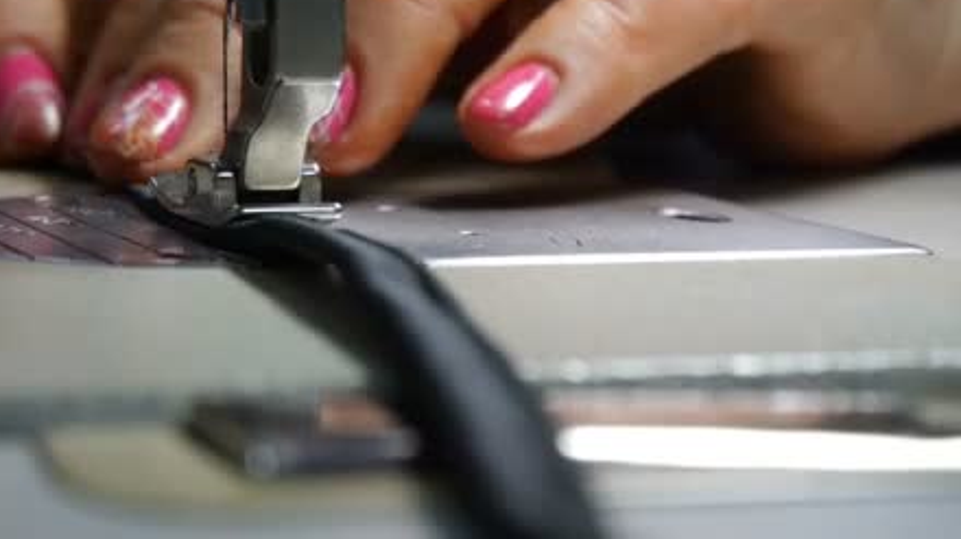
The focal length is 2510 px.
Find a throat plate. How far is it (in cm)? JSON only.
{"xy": [402, 223], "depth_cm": 30.1}
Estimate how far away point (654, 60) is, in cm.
35.1
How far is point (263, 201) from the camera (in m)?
0.29
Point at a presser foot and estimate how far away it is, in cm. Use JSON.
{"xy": [232, 199], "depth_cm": 29.4}
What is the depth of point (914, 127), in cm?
40.3
